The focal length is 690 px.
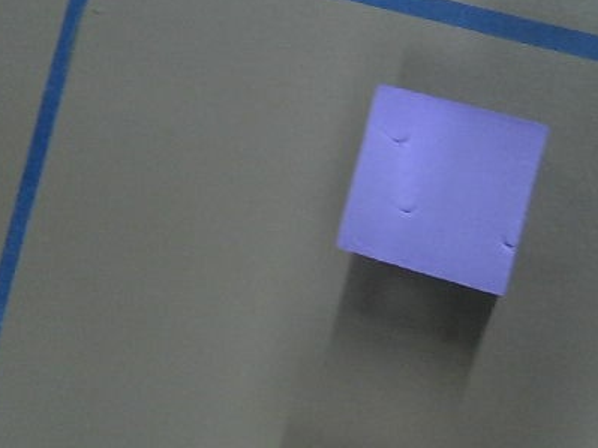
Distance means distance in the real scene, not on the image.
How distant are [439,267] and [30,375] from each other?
8.63 inches

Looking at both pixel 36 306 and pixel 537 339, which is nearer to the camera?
pixel 537 339

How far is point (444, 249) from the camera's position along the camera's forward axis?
235mm

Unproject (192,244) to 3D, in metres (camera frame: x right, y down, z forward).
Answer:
(-0.049, 0.010, 0.326)

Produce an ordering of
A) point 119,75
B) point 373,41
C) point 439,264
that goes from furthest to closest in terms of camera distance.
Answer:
1. point 119,75
2. point 373,41
3. point 439,264

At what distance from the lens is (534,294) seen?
282 mm

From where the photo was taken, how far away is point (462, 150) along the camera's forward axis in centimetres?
23.5

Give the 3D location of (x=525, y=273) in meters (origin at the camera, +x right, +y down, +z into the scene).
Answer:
(0.095, 0.021, 0.284)

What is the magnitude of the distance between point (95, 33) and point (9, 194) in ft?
0.290

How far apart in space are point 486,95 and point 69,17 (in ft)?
0.662

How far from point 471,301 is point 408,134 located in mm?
89

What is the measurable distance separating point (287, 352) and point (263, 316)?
0.020 meters

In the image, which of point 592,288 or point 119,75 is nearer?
point 592,288

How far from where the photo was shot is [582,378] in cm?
27.6

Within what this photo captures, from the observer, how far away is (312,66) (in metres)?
0.312

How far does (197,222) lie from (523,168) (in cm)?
15.7

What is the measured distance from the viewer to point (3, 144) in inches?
13.97

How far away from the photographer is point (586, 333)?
0.276 m

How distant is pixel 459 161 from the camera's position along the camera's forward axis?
23.5cm

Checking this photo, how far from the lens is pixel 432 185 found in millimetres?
237

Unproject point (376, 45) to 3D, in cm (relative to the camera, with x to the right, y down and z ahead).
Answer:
(3.4, -7.8, 30.5)

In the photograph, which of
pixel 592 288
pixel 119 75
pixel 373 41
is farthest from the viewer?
pixel 119 75

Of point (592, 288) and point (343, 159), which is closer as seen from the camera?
point (592, 288)
